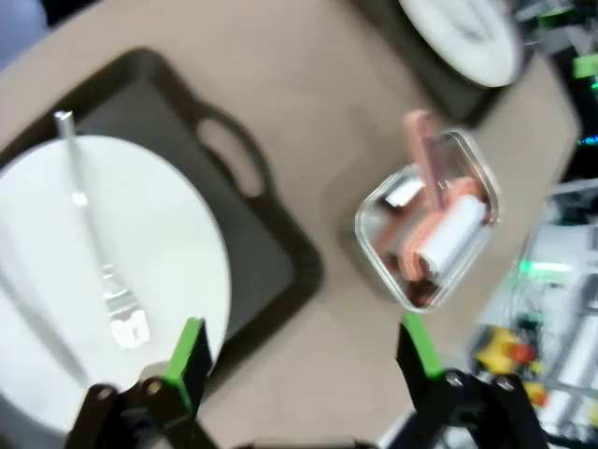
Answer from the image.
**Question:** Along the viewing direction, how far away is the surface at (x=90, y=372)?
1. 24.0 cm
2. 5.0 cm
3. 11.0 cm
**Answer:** 1

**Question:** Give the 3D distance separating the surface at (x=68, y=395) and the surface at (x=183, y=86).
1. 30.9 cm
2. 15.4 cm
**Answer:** 1

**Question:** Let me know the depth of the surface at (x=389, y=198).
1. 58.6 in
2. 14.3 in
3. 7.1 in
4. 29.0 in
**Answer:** 2

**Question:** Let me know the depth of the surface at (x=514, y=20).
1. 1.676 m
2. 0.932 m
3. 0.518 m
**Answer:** 3

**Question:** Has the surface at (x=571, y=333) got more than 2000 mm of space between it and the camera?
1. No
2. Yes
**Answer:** 1

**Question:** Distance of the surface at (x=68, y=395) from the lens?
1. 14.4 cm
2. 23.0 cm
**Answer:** 2

